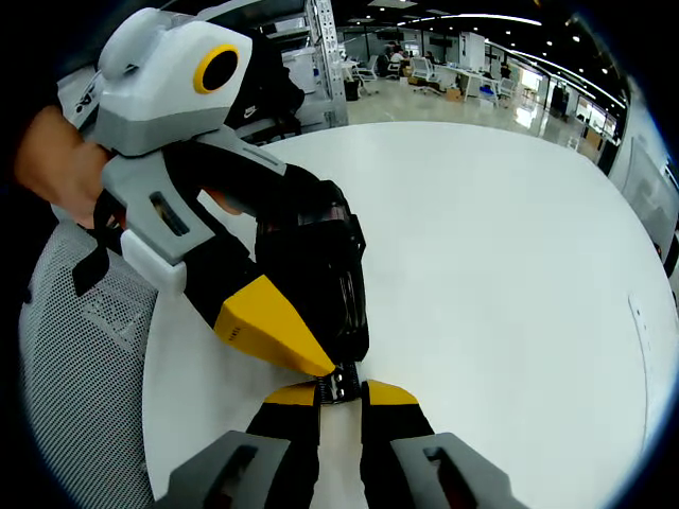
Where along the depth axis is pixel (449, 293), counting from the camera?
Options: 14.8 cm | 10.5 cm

14.8 cm

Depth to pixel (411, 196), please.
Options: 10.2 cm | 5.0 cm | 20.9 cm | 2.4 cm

20.9 cm

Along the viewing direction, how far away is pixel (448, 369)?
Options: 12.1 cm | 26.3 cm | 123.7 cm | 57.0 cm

12.1 cm

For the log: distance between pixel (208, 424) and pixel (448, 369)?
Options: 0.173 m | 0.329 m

0.173 m

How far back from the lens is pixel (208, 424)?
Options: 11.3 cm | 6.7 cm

11.3 cm

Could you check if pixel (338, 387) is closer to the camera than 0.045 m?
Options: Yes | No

No

